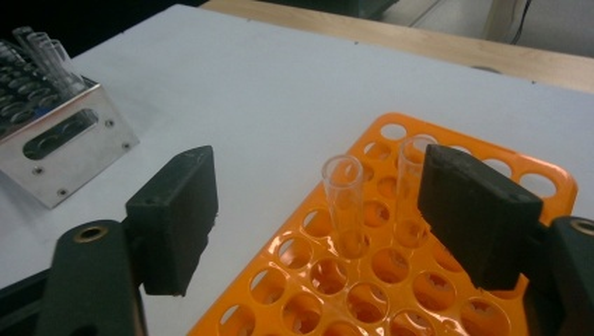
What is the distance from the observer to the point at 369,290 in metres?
0.148

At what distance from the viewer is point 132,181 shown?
11.42 inches

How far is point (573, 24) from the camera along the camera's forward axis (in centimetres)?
148.2

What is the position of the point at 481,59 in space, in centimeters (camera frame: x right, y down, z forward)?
(22.6, -13.3, 37.1)

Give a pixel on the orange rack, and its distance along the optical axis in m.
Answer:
(492, 312), 0.133 m

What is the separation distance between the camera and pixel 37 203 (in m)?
0.289

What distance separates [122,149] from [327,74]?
0.782ft

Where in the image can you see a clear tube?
(346, 203)

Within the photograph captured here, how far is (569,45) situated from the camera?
139.3 centimetres

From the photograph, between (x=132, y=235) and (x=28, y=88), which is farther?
(x=28, y=88)

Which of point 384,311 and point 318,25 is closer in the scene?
point 384,311

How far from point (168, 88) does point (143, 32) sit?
0.209 meters

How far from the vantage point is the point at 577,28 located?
146.8cm

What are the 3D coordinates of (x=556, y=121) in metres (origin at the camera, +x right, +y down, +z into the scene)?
(0.225, -0.040, 0.262)

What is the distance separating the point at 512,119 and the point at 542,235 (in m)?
0.250

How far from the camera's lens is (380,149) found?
0.210m

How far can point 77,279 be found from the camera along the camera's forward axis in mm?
56

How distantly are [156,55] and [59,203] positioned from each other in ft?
0.885
